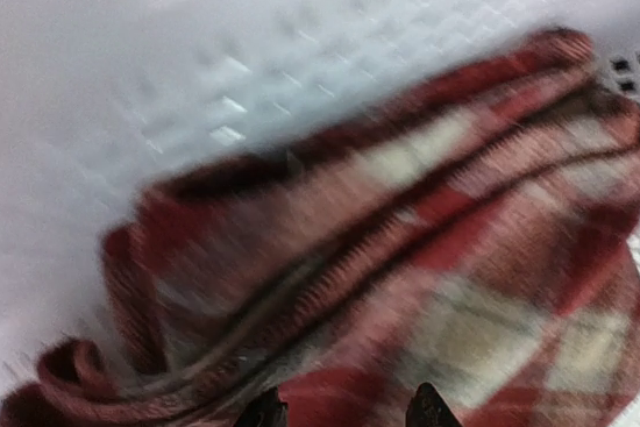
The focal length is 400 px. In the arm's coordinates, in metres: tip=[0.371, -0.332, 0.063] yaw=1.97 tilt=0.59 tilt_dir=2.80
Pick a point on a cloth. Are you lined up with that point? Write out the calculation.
Cloth: at (432, 241)
Going straight down, the gripper lands at: (323, 375)
Offset right in the picture ≈ 0.029 m
Offset up in the picture ≈ 0.040 m
Picture right, in the arm's axes = (cos(yaw), sin(yaw)) = (cos(1.97), sin(1.97)) = (-0.389, 0.921)
Picture up, in the arm's axes = (-sin(yaw), cos(yaw)) = (-0.921, -0.389)
Move = offset right * picture right + offset up * picture up = 0.029 * (-0.389, 0.921) + 0.040 * (-0.921, -0.389) = (-0.048, 0.011) m
Target = tip + move = (0.371, -0.332) + (-0.048, 0.011) = (0.323, -0.321) m
Length of the move = sqrt((-0.048)^2 + 0.011^2) = 0.049 m
Lined up (within 0.02 m)? 0.049 >= 0.02, so no
